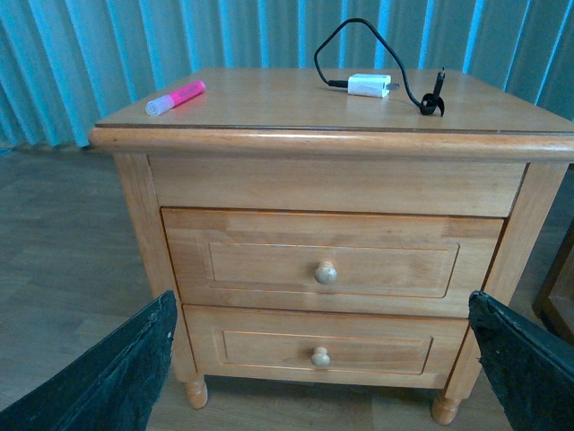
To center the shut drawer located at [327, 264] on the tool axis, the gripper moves 3.7 centimetres to the right and 17.7 centimetres down.
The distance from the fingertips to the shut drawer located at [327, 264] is 30.8 centimetres.
